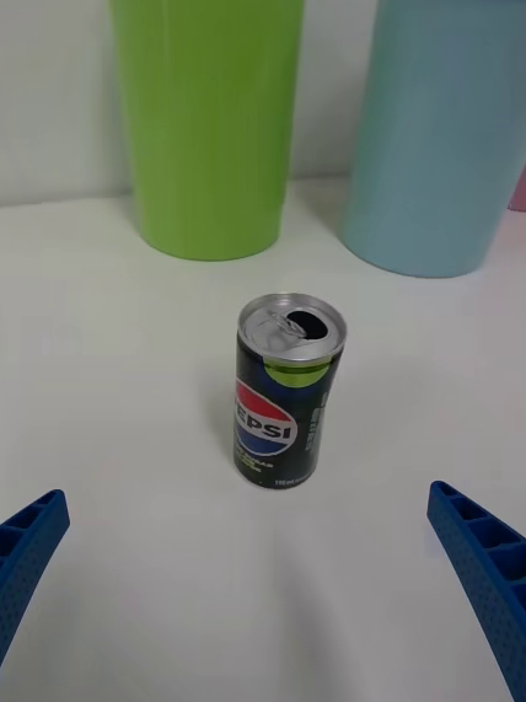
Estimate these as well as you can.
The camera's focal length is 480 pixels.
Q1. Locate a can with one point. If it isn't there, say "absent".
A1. (284, 405)

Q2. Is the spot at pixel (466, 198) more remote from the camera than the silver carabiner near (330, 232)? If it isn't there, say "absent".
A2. absent

